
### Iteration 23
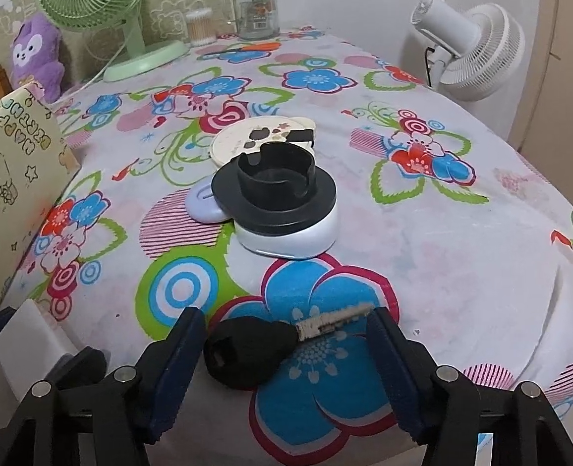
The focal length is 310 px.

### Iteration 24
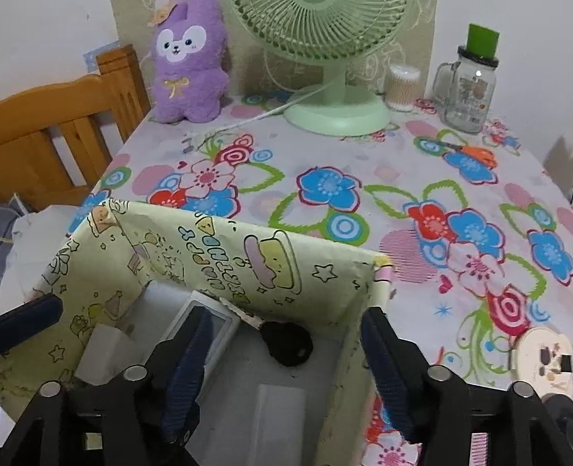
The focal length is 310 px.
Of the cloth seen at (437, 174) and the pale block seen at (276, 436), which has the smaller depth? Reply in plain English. the pale block
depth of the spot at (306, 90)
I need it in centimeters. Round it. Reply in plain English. Roughly 48 cm from the viewpoint.
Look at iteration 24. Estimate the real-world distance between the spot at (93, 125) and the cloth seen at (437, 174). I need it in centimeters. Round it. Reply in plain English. Estimated: 66 cm.
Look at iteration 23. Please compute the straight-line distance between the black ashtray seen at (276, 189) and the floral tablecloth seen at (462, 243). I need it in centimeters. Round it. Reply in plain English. Roughly 10 cm.
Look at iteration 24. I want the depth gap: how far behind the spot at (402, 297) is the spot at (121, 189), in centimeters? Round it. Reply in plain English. That's about 12 cm.
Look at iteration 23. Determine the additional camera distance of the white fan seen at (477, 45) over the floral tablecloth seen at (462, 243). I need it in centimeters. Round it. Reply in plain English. Something like 35 cm.
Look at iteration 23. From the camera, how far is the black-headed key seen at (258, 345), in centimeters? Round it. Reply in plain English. That's 12 cm.
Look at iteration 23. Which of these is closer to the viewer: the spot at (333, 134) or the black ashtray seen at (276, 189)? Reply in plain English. I'd say the black ashtray seen at (276, 189).
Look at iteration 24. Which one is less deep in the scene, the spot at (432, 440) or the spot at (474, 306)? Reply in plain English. the spot at (432, 440)
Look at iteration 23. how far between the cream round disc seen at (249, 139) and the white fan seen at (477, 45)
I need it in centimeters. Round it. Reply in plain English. Best guess: 65 cm.
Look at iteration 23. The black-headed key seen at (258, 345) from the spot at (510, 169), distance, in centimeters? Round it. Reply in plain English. It comes to 22 cm.
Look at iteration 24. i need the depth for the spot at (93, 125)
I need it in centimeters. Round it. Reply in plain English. Somewhere near 54 cm.
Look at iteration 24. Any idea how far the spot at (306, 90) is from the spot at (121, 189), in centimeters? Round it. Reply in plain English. Close to 33 cm.
